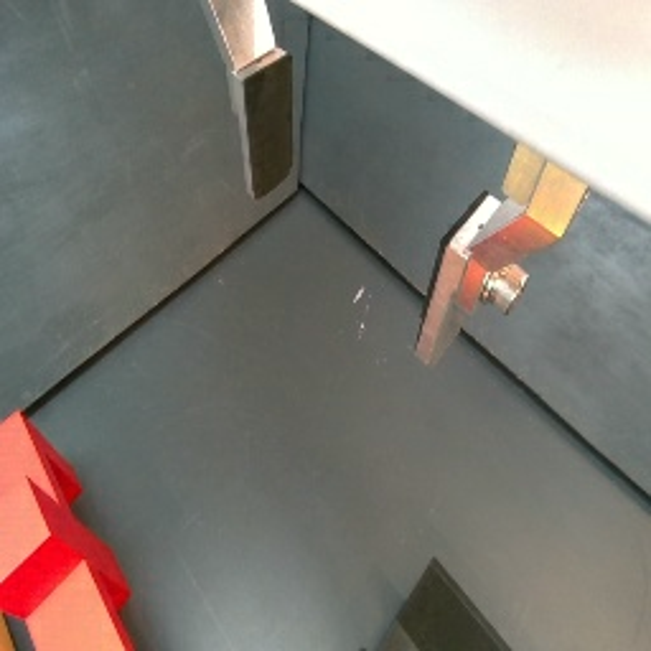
Q1. whats closer to the camera pixel 184,507 or pixel 194,329
A1. Pixel 184,507.

Q2. From where the camera stands, is pixel 380,400 or pixel 204,255 closer?
A2. Pixel 380,400.

Q3. How far from the camera would you say pixel 54,250 is in millimeters? A rough figure will do. Don't use digits.
A3. Three hundred sixteen millimetres.

Q4. What distance is pixel 67,581 from the camera at in millimeters? A rough figure will do. Don't use digits.
A4. Two hundred one millimetres.

Q5. What's the distance between pixel 204,255 and pixel 184,507 in millimeters? A rough figure will do. Don't use digits.
A5. One hundred seventy-eight millimetres.

Q6. Looking at this photo, what's the depth of pixel 92,72 in millimeters? A rough figure will do. Don't use digits.
A6. Three hundred twenty-two millimetres.

